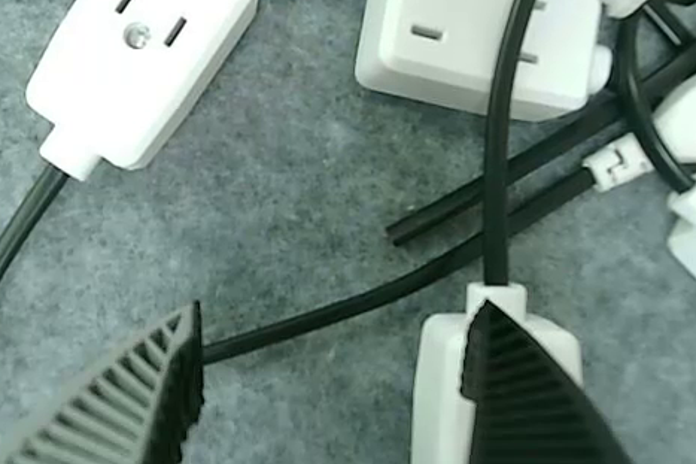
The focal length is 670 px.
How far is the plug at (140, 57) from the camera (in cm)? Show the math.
Real span ≈ 2.6 cm
Edge pixels: (69, 10), (198, 96)
Span in pixels = √((198 − 69)² + (96 − 10)²) = 155 px
Distance from the camera = focal length × real span ÷ span in pixels = 670 × 2.6 ÷ 155 = 11.2 cm
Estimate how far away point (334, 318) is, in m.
0.130
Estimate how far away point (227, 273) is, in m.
0.132
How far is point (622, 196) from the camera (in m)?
0.137
